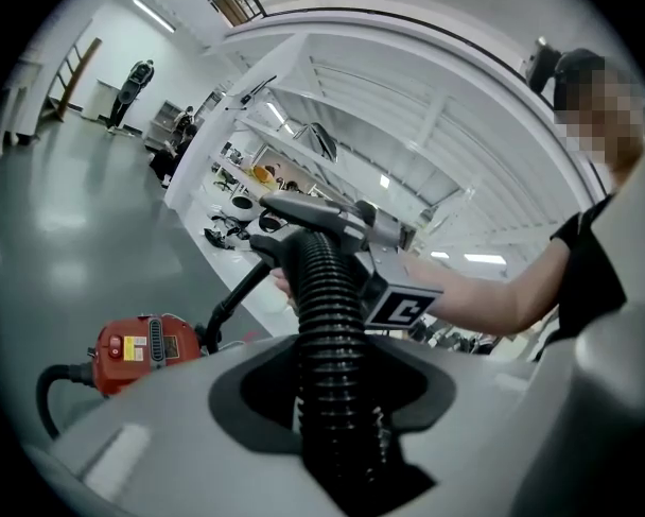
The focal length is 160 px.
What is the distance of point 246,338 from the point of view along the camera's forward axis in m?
0.900

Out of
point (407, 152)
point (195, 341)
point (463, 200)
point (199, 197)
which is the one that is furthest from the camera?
point (199, 197)

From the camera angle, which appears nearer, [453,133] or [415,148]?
[415,148]

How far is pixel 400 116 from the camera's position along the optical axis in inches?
62.85

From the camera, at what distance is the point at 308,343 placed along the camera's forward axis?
0.097 m

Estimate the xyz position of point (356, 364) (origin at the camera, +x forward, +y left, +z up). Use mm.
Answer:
(90, -21, -68)

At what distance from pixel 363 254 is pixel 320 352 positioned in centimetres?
8.4

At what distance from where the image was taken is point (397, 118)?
1668mm

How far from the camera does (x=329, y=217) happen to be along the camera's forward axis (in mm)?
146

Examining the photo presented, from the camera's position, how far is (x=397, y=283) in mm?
105

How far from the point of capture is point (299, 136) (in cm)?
101.6

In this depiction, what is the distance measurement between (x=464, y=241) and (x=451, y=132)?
262.6 cm

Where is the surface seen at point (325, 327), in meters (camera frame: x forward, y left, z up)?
(0.099, -0.002, -0.045)

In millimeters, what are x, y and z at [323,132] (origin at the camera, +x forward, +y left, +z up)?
(1042, 4, 977)

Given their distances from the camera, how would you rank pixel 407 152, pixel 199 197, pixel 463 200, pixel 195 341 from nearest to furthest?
pixel 195 341 < pixel 463 200 < pixel 407 152 < pixel 199 197

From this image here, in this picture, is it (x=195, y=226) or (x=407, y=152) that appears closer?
(x=407, y=152)

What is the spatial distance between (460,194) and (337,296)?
1.161 m

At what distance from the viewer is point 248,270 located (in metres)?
1.712

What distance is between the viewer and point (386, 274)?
0.113 m

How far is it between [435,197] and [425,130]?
1.042 m

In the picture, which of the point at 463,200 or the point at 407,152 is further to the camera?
the point at 407,152

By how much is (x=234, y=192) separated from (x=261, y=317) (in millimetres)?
1566

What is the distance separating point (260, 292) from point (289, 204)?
1.575m
